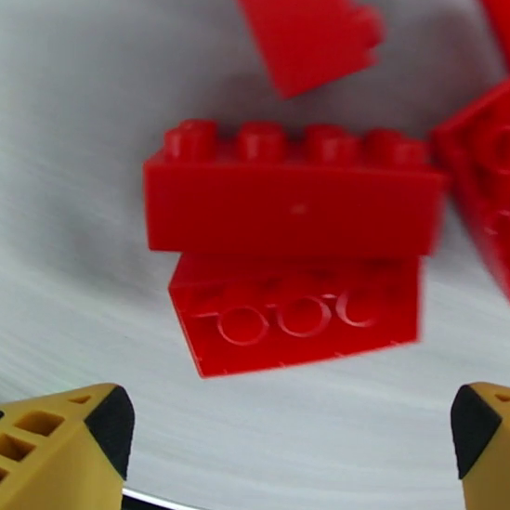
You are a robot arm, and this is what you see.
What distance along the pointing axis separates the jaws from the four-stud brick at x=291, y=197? 1.4 cm.
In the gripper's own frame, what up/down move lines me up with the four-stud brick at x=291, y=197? Up 5.4 cm.
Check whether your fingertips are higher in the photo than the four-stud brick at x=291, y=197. No.
